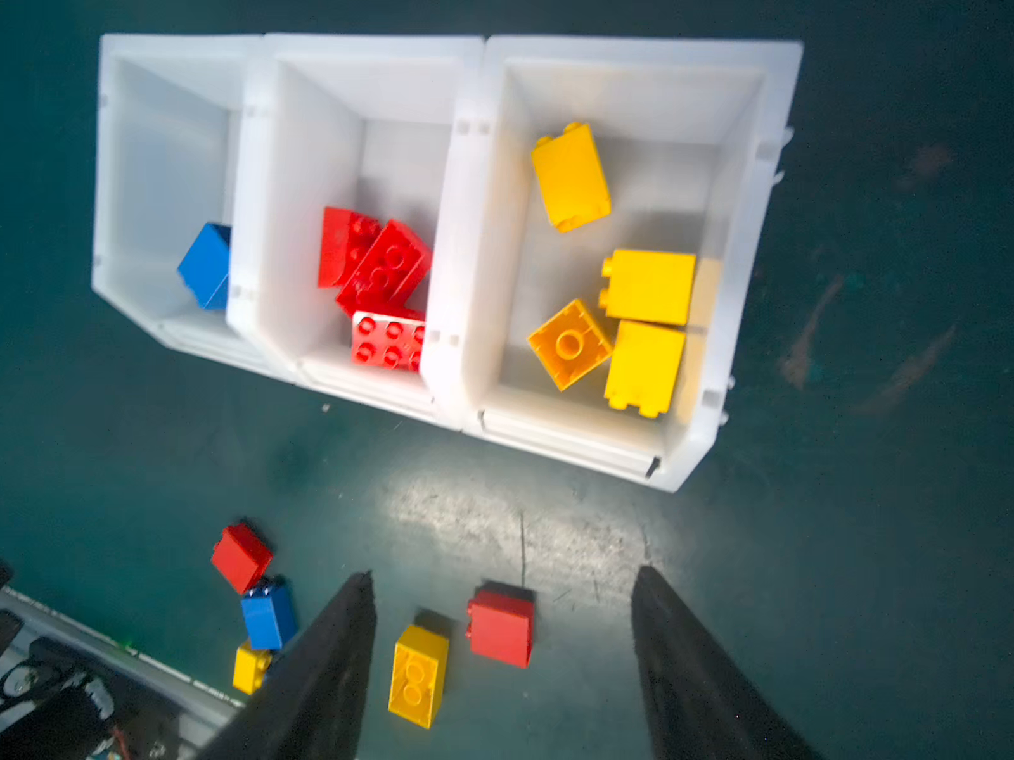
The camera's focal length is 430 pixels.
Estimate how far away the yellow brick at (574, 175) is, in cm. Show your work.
True span ≈ 3.1 cm
Opposite edges: (540, 186), (601, 168)
Span in the image = √((601 − 540)² + (186 − 168)²) = 64 px
Distance = focal length × true span / span in the image = 430 × 3.1 / 64 = 20.8 cm
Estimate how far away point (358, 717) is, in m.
0.09
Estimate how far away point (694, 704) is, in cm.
6.6
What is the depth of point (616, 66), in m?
0.17
